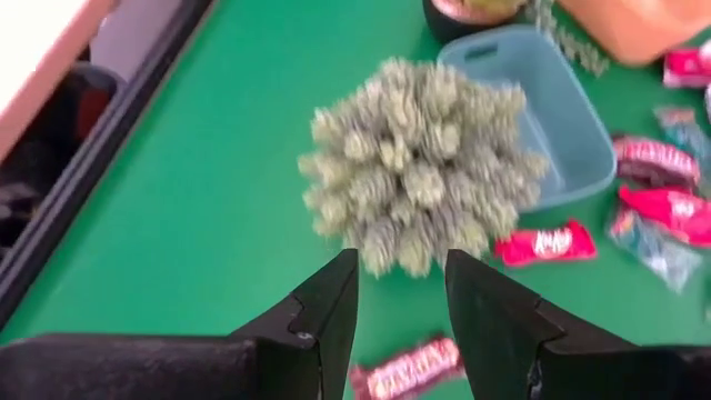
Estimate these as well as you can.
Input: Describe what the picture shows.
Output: A black two-fingered gripper is over a green surface with a pale grey-green succulent-like plant, a blue plastic container and several brightly wrapped candies or snacks.
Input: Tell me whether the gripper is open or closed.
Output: It is open.
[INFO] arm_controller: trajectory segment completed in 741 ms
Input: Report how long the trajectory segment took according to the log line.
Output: The trajectory segment took 741 ms.
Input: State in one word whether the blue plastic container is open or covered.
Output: Open
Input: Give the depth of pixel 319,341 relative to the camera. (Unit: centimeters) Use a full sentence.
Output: In this image, the depth of pixel 319,341 is roughly 5.9 cm.
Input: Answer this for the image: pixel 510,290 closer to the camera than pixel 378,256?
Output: yes
